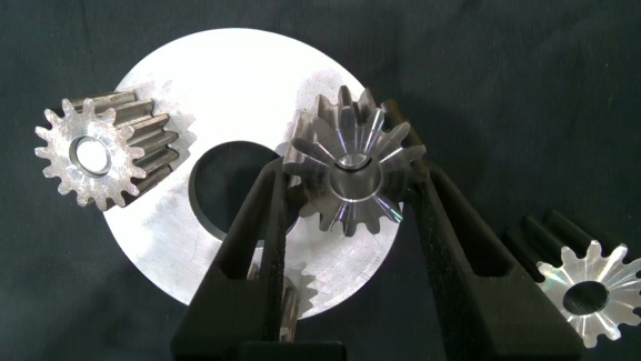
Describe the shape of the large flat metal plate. The plate is round, with a circular hole in it.
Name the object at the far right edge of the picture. It is a silver metal gear with a hole through its middle.
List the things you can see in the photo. There are several silver metal gears, a round metal plate with a hole, and black gripper fingers on a dark surface.
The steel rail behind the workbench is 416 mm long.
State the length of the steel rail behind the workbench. The steel rail is 416 mm long.
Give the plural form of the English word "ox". The plural of "ox" is "oxen".
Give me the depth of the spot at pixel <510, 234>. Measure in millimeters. 163
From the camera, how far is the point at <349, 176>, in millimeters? 103
